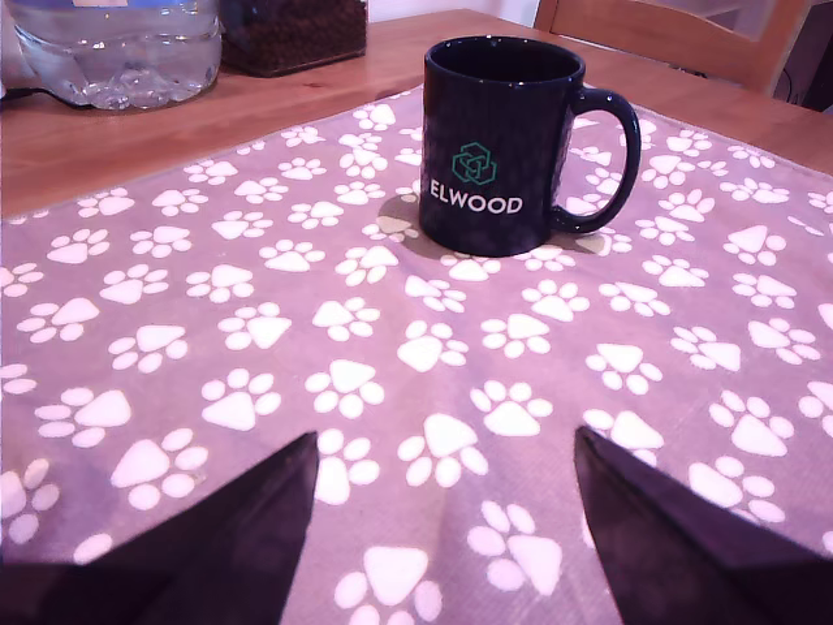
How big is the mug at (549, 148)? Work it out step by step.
Real size: about 11.1 cm
Endpoints: (423, 143), (639, 152)
Size in the image = sqrt((639 - 423)^2 + (152 - 143)^2) = 216 px
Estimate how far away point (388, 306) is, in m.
0.29
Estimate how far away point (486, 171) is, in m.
0.30
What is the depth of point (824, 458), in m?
0.23
